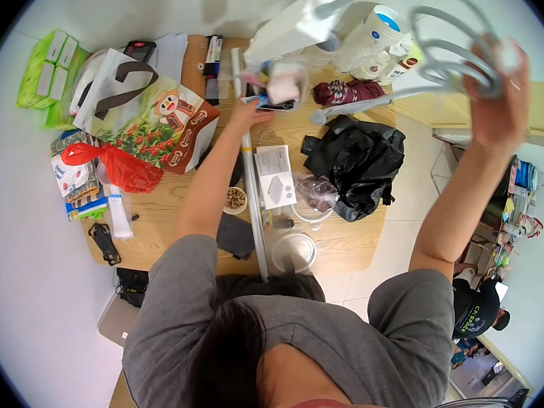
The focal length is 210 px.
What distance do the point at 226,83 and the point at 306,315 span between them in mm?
608

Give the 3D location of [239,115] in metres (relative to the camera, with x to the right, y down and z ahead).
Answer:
(-0.069, -0.187, 0.410)

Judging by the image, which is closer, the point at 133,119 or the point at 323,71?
the point at 133,119

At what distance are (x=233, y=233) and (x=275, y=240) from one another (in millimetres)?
137

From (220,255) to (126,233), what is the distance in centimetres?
34.9

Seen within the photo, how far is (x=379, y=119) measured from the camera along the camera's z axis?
1.983 feet

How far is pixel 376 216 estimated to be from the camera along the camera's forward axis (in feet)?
2.201

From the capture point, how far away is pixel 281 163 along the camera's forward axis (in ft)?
1.799

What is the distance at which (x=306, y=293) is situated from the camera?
0.527m

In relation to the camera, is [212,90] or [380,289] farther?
[212,90]

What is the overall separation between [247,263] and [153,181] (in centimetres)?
40.0

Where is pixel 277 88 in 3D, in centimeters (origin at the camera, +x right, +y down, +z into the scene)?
(1.3, -27.6, 44.3)

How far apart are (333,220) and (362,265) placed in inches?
11.09

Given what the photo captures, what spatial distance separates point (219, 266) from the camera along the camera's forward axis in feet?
2.088

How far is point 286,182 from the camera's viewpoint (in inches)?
22.21

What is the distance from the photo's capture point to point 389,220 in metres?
1.712

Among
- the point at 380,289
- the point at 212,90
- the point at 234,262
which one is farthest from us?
the point at 234,262

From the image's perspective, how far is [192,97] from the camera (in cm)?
38.1

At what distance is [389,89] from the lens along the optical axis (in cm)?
57.6

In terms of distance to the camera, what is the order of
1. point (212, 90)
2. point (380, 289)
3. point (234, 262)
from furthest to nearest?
point (234, 262)
point (212, 90)
point (380, 289)

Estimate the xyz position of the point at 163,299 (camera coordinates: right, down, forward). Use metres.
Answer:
(-0.124, 0.108, 0.196)

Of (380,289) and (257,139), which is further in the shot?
(257,139)

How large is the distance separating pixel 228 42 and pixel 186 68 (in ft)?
0.483
